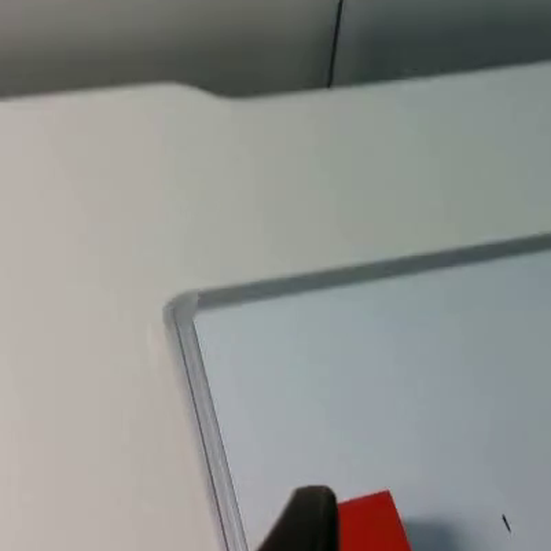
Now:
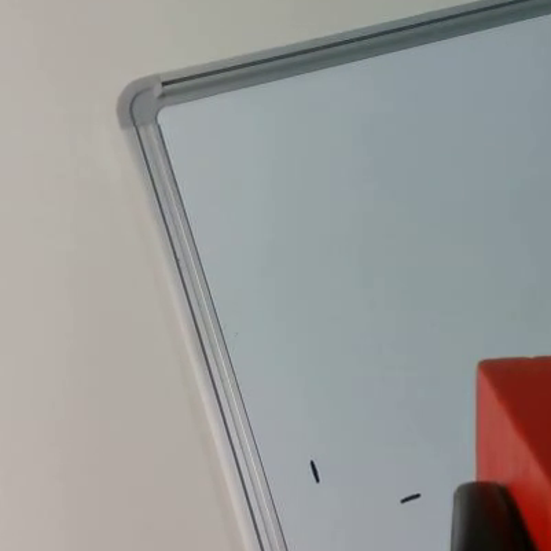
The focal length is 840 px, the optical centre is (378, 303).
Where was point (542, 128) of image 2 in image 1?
[494, 338]
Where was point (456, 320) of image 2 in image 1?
[427, 482]
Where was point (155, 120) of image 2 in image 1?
[191, 321]
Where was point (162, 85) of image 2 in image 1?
[199, 296]
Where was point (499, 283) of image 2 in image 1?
[462, 454]
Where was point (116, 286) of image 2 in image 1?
[147, 446]
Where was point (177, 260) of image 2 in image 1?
[200, 426]
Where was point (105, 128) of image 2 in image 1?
[150, 327]
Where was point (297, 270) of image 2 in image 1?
[297, 437]
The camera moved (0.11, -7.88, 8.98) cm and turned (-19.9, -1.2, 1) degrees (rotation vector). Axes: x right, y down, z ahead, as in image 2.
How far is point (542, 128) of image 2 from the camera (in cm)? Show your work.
Same point in image 1: (494, 338)
Lens distortion: small
With the camera's turn undone = (494, 338) rotated by (19.9, 1.2, -1) degrees = (516, 35)
Disparity in y = 35 - 128 = -93 px
Pixels from centre = 35 - 303 = -268 px
Depth = (focal length · move down - pixels from centre · move ahead) / disparity = (840 · (-7.88) - (-268) · 8.98) / (-93) = (-6619.2 - (-2406.64)) / (-93) = -4212.56 / (-93) = 45.3 cm
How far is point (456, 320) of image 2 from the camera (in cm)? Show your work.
Same point in image 1: (427, 482)
Lens distortion: small
With the camera's turn undone = (427, 482) rotated by (19.9, 1.2, -1) degrees = (445, 186)
Disparity in y = 186 - 320 = -134 px
Pixels from centre = 186 - 303 = -117 px
Depth = (focal length · move down - pixels from centre · move ahead) / disparity = (840 · (-7.88) - (-117) · 8.98) / (-134) = (-6619.2 - (-1050.66)) / (-134) = -5568.54 / (-134) = 41.6 cm
